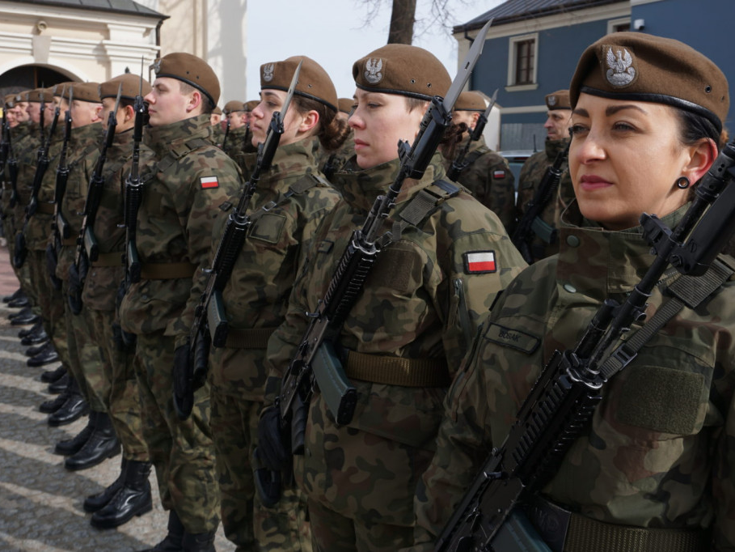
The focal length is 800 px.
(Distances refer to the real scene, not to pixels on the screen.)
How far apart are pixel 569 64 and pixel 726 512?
2468 cm

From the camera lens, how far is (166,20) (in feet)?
77.2

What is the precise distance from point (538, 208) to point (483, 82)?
73.6 feet

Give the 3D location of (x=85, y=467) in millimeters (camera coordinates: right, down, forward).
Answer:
(-1684, 1141, 4777)

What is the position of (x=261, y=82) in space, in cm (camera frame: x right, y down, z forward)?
(-46, -84, 349)

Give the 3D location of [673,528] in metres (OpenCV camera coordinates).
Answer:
(0.50, 0.41, 1.30)

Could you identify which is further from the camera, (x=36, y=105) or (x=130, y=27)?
(x=130, y=27)

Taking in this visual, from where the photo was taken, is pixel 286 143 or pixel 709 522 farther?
pixel 286 143

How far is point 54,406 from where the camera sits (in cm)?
580

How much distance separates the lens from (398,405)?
84.7 inches

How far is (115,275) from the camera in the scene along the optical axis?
4417mm

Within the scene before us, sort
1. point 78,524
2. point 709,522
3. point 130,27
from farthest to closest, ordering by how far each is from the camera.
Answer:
point 130,27 > point 78,524 > point 709,522

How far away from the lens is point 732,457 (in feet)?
4.07

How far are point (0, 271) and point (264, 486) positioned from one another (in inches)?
427

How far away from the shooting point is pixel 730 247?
1781mm

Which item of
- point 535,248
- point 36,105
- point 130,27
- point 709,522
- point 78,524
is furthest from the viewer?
point 130,27

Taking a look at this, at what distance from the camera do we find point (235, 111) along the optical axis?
1016cm

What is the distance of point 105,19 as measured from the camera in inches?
791

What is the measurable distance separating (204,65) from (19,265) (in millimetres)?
4493

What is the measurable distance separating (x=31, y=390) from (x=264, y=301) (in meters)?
4.09

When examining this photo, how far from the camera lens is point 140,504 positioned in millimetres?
4117

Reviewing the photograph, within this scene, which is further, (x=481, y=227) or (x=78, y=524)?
(x=78, y=524)

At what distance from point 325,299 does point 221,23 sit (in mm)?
22944
